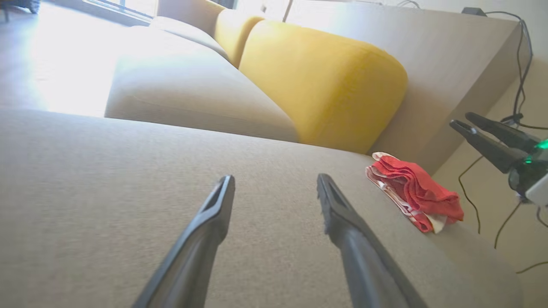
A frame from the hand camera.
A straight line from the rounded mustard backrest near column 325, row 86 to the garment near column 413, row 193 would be 49 centimeters long.
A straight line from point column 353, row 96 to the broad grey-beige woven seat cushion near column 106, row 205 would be 73 centimeters long.
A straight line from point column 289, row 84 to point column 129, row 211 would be 87 centimeters long.
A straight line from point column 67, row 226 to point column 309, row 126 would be 72 centimeters long.
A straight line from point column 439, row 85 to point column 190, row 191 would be 87 centimeters long.
